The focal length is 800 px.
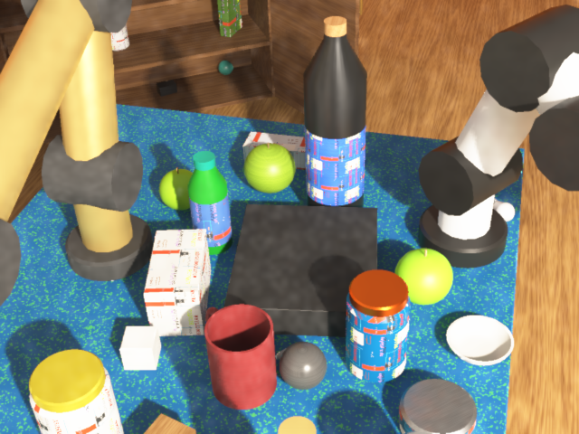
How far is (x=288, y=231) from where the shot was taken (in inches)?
44.39

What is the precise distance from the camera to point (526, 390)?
172.9cm

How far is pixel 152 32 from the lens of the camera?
2762 mm

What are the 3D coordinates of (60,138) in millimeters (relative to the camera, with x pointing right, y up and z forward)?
(-306, 105, 1065)

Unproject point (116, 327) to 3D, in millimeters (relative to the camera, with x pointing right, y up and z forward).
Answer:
(-228, -146, 1051)

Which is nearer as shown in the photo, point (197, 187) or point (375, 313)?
point (375, 313)

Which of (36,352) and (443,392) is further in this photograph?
(36,352)

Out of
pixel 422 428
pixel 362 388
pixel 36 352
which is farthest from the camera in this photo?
pixel 36 352

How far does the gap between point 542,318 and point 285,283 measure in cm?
106.2

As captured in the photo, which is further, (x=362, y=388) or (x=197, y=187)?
(x=197, y=187)

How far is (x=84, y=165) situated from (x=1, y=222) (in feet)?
0.866

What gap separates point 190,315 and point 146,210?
0.295 metres

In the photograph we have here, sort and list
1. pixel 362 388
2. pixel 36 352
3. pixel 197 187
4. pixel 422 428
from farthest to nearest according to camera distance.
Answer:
pixel 197 187, pixel 36 352, pixel 362 388, pixel 422 428

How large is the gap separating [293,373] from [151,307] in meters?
0.207

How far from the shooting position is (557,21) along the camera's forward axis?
89.0cm

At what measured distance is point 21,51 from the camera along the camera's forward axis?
0.881 meters

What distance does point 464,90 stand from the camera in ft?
9.146

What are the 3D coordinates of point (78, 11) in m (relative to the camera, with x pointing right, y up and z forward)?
(-0.245, 0.239, 0.926)

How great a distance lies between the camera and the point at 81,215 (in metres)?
1.088

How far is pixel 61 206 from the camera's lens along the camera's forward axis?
1270 millimetres

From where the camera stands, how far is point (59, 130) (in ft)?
8.657

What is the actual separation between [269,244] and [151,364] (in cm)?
23.6

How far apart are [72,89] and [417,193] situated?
55.8 cm
